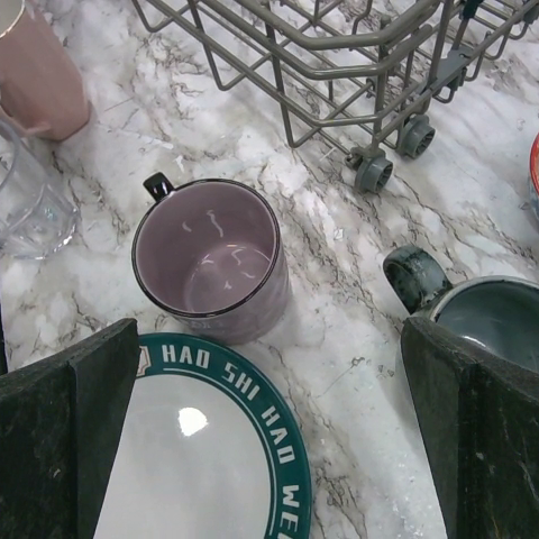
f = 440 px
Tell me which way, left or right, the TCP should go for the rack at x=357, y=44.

right

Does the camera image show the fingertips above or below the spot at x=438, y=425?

Above

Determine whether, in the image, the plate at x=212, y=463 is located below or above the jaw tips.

Below

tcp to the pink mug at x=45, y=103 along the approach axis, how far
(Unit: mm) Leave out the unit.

262

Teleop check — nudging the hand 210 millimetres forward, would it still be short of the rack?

Nope

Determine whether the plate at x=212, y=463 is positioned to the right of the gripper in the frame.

Nope

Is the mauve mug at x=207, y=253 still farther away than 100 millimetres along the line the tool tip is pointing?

Yep

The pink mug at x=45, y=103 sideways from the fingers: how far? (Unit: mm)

193 left

